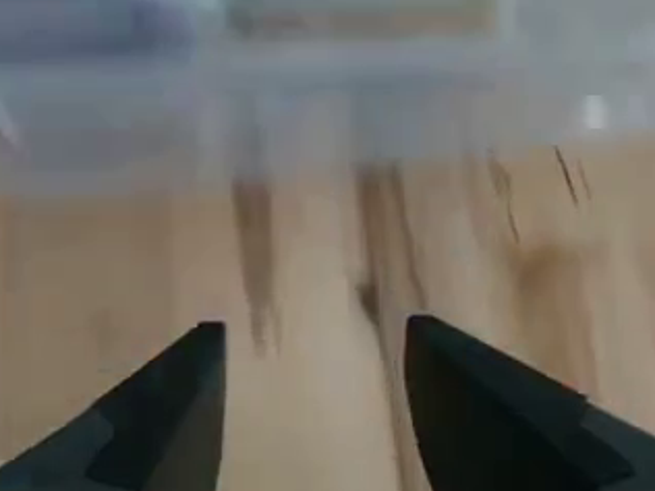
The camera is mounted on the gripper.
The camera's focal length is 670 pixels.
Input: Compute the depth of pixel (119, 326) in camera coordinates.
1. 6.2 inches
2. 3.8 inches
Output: 1
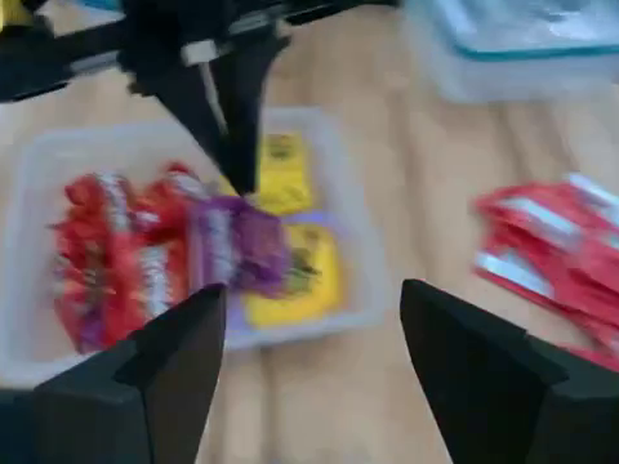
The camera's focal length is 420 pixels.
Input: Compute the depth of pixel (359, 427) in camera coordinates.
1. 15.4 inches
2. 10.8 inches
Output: 2
